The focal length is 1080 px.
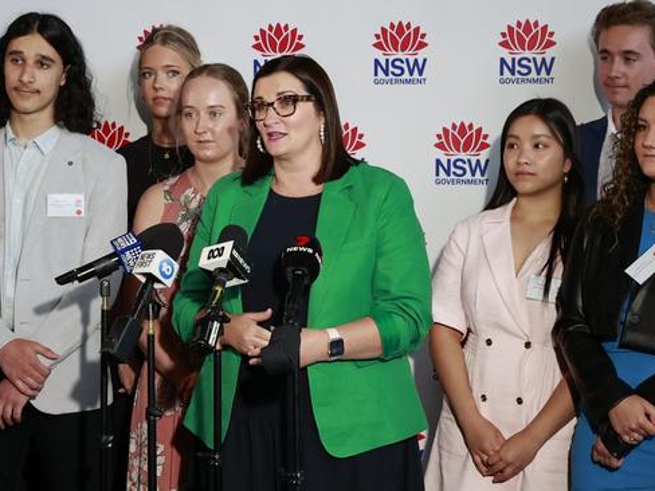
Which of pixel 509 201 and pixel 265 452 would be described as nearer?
pixel 265 452

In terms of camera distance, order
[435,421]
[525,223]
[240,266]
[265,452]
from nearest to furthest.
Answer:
[240,266] < [265,452] < [525,223] < [435,421]

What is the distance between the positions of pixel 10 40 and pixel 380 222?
164 cm

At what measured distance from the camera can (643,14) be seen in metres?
3.98

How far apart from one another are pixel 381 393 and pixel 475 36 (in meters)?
1.95

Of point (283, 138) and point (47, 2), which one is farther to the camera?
point (47, 2)

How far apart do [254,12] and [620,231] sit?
6.18 feet

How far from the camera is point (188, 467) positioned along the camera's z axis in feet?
11.2

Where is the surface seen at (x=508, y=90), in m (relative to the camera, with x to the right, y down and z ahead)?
(0.71, -0.61, 4.26)

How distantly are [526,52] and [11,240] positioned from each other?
6.84 ft

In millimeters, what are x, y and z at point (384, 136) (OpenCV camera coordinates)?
(228, -437, 4334)

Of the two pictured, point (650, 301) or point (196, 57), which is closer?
point (650, 301)

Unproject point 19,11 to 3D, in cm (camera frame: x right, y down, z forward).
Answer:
(-130, -99, 455)

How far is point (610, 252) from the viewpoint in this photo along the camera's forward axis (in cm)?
324

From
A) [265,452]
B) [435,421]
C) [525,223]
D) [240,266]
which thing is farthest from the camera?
[435,421]

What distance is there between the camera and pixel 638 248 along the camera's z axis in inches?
126

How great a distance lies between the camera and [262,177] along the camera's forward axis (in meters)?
3.03

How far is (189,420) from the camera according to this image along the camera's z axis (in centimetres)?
296

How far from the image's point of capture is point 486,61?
4257 mm

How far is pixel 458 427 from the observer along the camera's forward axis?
3.56 meters

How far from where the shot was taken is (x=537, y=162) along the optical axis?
11.9 feet

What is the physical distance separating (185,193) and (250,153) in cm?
63

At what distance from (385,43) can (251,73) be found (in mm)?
565
